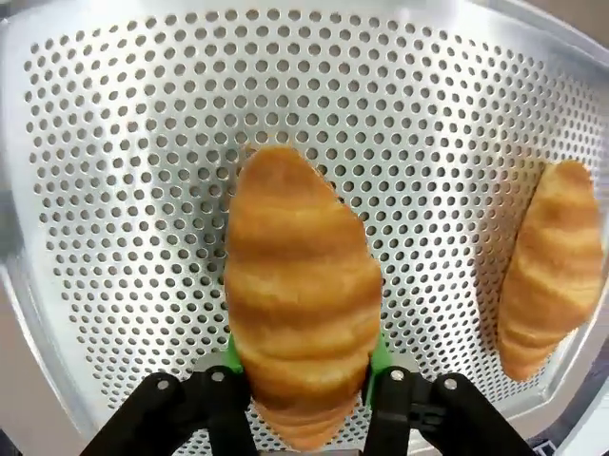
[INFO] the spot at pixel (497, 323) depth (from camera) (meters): 0.188
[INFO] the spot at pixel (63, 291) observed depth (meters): 0.142
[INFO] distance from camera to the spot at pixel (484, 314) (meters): 0.192
